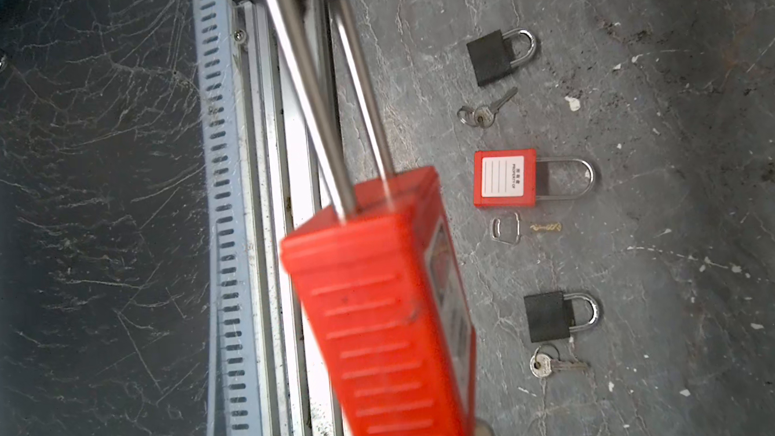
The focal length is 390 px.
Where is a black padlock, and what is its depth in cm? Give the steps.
Pixel: (495, 61)
Endpoints: (472, 65), (536, 38)
Size in the image = √((536 − 472)² + (65 − 38)²) = 69 px
Real size ≈ 5.4 cm
Distance = focal length × real size / size in the image = 390 × 5.4 / 69 = 30.5 cm
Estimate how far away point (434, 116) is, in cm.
32.1
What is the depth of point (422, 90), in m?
0.324
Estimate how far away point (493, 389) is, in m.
0.299
